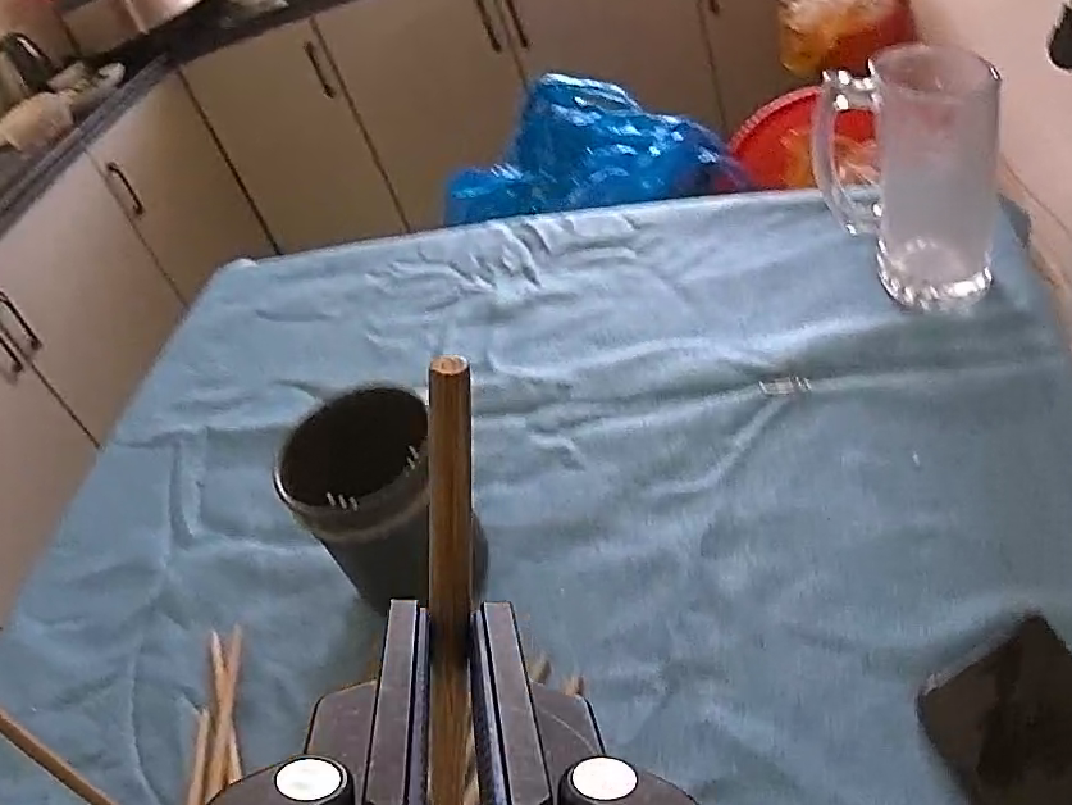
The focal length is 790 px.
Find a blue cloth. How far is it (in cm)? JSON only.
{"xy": [760, 496], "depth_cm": 38.6}
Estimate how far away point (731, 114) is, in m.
1.372
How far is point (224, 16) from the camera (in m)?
1.561
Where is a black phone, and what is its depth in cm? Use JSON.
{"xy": [1052, 774], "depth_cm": 22.4}
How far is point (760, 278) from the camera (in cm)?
49.7
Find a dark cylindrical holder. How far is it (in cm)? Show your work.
Pixel: (355, 462)
Endpoints: (350, 391), (353, 586)
Span in pixels = √((353 − 350)² + (586 − 391)²) = 195 px
Actual span ≈ 9.7 cm
Distance = focal length × actual span / span in pixels = 790 × 9.7 / 195 = 39.3 cm
